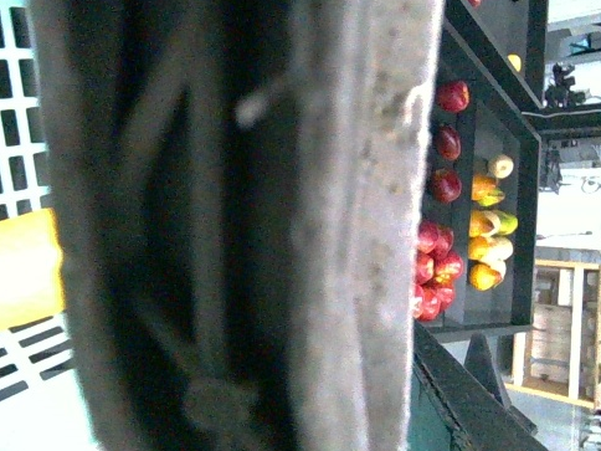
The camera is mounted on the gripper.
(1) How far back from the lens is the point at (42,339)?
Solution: About 27.4 cm.
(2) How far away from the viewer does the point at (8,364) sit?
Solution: About 26.0 cm.
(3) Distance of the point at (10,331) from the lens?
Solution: About 26.8 cm.
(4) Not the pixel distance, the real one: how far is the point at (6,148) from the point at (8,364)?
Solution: About 11.8 cm.
